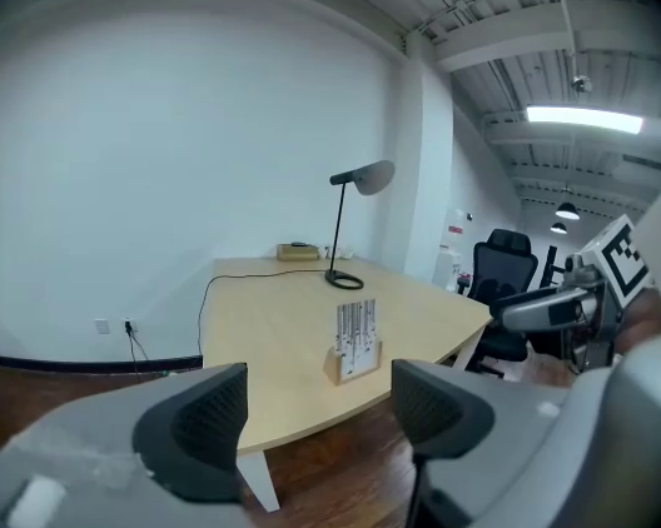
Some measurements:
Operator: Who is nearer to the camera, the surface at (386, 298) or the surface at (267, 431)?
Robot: The surface at (267, 431)
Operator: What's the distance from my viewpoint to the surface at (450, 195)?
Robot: 197.2 cm
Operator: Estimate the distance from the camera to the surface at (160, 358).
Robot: 87.1 cm
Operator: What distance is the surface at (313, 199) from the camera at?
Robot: 114.6 cm
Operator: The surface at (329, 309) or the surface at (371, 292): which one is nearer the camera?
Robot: The surface at (329, 309)
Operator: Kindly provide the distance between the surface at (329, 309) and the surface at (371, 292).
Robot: 24.1 cm
